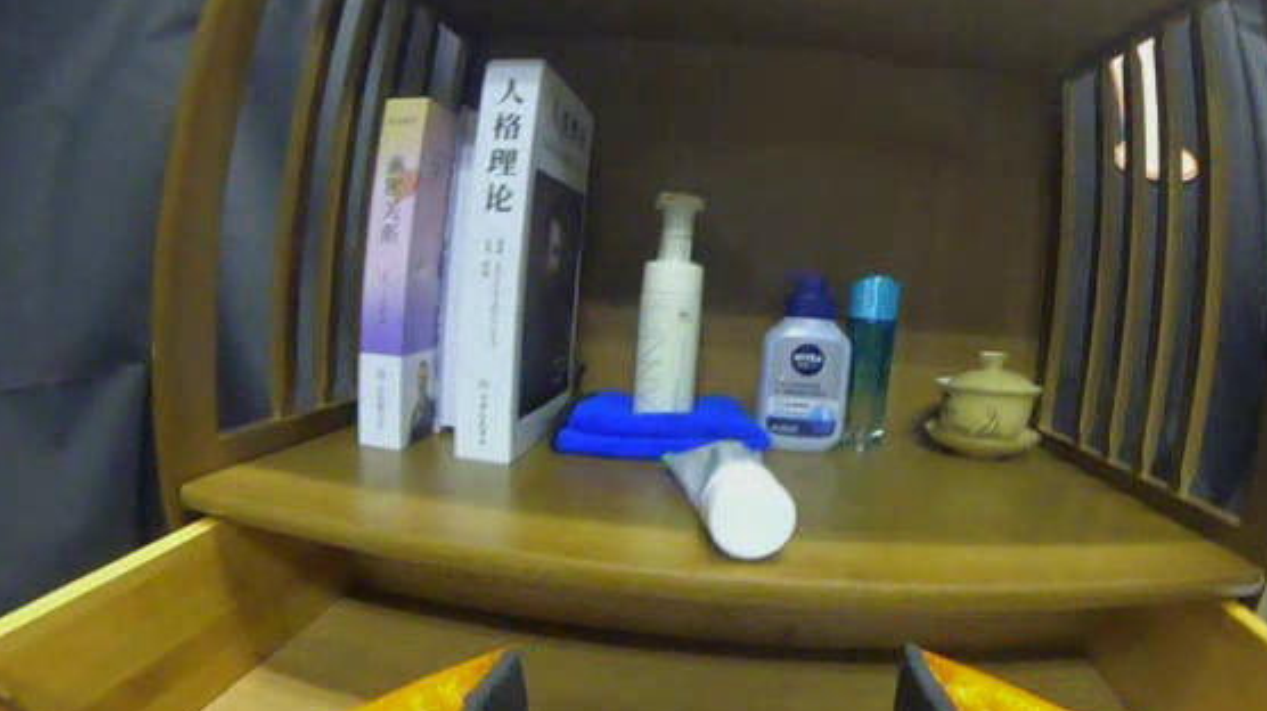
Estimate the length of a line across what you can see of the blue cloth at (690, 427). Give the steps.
True size ~ 12.8 cm
Edge pixels: (564, 424), (762, 429)
Size in the image = sqrt((762 - 564)**2 + (429 - 424)**2) = 198 px
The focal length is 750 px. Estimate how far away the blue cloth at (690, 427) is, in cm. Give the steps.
Depth = focal length * true size / size in the image = 750 * 12.8 / 198 = 48.5 cm
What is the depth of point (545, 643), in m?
0.40
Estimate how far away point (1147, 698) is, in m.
0.33
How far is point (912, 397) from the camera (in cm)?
63.6
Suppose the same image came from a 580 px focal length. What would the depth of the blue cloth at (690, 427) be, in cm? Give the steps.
Depth = focal length * true size / size in the image = 580 * 12.8 / 198 = 37.5 cm
